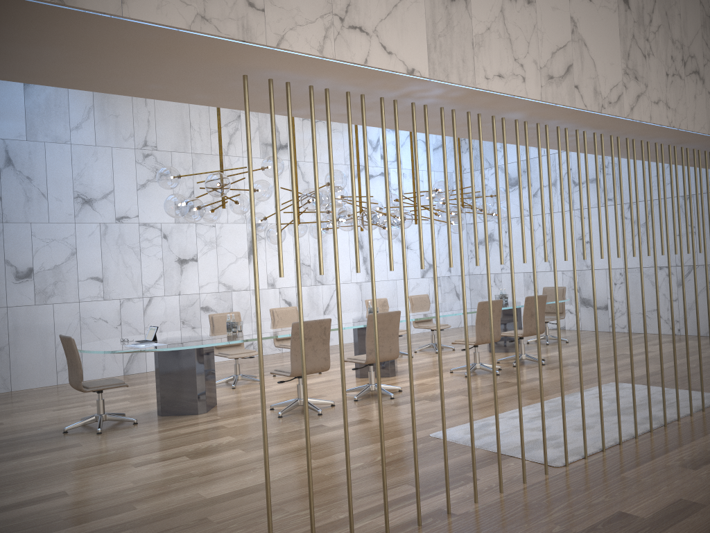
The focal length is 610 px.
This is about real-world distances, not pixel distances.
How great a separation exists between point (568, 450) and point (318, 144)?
912 cm

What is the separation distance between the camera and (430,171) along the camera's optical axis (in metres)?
3.69

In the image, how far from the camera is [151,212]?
34.3ft

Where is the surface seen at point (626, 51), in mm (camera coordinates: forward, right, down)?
(4601, 2031, -1611)

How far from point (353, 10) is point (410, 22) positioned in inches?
14.8

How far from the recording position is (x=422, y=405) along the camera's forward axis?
6.61 m

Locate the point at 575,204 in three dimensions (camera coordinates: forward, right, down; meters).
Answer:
(12.74, 4.56, -1.29)

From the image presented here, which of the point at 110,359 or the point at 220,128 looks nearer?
the point at 220,128

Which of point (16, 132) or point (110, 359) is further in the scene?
point (110, 359)

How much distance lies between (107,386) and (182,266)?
4593mm

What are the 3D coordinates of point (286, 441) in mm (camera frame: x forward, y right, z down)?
(5504, -618, 1561)

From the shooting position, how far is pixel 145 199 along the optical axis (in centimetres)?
1040

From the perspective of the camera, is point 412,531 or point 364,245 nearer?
point 412,531

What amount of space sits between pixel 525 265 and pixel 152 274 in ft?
26.2

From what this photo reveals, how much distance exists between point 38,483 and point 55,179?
6.15m

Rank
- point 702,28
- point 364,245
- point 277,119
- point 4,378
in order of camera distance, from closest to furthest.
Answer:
point 702,28, point 4,378, point 277,119, point 364,245

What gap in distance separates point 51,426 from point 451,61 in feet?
18.8

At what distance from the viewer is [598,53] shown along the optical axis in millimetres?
4370

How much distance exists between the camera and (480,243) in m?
14.8

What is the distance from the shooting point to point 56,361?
31.1 ft

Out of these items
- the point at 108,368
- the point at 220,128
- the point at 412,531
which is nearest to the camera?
the point at 412,531

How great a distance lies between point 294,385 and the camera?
27.1ft

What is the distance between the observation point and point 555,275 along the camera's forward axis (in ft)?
14.5
